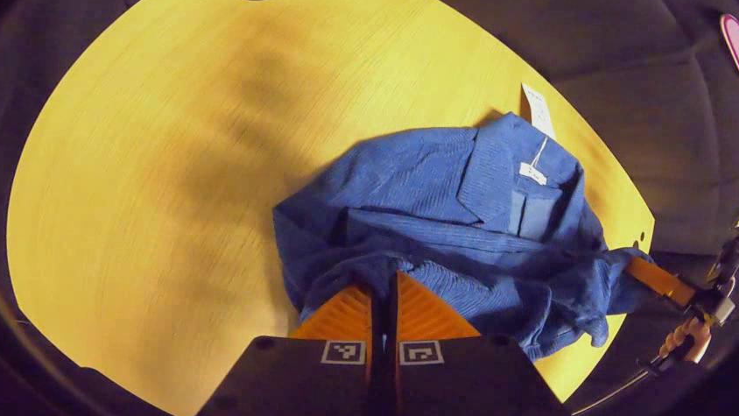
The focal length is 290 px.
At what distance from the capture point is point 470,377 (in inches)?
2.34

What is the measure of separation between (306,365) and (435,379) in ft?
0.12

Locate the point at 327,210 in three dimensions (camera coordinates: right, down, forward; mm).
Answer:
(-34, 3, 229)

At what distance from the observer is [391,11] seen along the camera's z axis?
281 mm

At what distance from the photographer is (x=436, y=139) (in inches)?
10.25

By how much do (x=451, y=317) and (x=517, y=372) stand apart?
0.144ft

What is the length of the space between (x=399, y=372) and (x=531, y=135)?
32.3 cm

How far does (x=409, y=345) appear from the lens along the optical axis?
78 millimetres

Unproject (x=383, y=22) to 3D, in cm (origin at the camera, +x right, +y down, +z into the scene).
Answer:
(1.6, -26.4, 28.1)

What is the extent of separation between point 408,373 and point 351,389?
16mm

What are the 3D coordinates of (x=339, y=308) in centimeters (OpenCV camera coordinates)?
(-1.3, 4.8, 11.1)

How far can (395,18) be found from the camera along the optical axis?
28.3 cm

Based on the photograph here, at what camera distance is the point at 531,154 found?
0.29m

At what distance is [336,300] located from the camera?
118 mm

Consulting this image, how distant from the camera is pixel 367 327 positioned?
0.321 feet

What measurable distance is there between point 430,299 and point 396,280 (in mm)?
24

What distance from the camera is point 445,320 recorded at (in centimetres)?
9.9
